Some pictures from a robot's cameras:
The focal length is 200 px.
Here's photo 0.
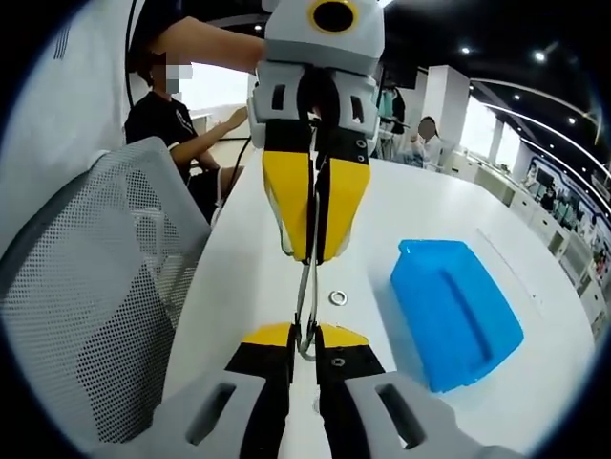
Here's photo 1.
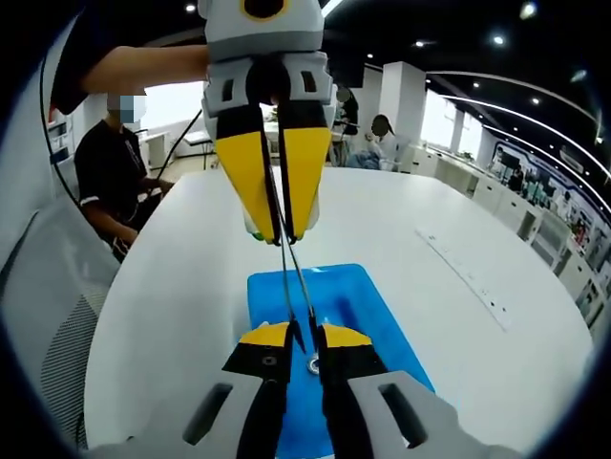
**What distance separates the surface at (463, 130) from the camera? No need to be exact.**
382 cm.

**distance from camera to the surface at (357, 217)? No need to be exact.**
42 cm.

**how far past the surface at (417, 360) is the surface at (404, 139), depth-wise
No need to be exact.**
194 cm.

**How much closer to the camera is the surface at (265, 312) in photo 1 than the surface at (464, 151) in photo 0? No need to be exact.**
236 cm.

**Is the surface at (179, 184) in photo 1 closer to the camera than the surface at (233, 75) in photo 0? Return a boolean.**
True

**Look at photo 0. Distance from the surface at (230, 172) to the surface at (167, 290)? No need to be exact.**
80 cm.

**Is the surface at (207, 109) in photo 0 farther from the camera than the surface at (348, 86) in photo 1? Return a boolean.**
True

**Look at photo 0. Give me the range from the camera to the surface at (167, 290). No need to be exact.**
19 cm.

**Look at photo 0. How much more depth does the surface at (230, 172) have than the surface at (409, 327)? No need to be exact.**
70 cm.

